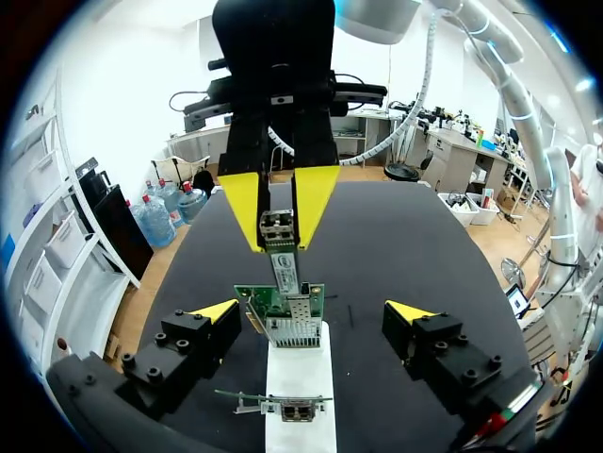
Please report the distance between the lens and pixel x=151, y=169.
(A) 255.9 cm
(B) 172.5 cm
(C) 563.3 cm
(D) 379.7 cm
(B) 172.5 cm

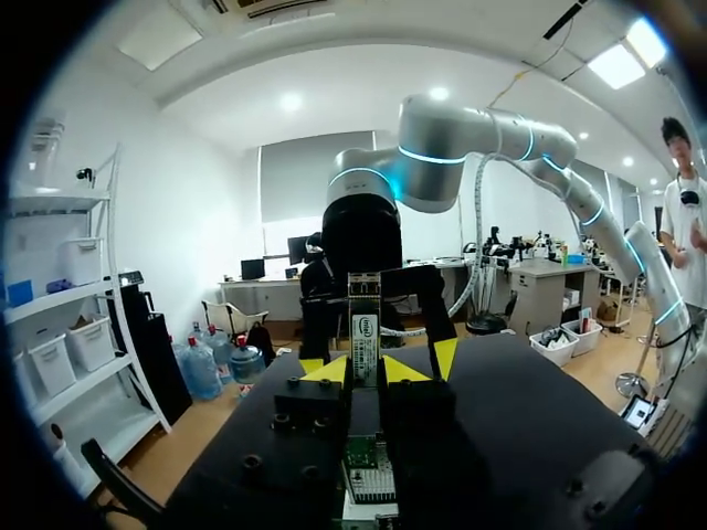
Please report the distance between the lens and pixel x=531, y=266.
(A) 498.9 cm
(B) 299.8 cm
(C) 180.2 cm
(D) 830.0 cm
(C) 180.2 cm

